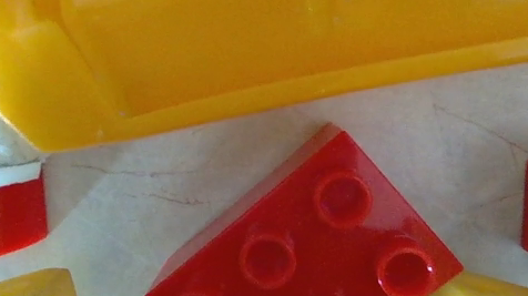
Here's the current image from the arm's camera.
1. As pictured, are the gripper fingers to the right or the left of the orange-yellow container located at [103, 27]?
Right.
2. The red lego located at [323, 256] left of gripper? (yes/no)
No.
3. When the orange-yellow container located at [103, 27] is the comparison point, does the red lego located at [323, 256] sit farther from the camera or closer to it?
Farther.
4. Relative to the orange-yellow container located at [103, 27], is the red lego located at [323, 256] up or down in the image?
Down.
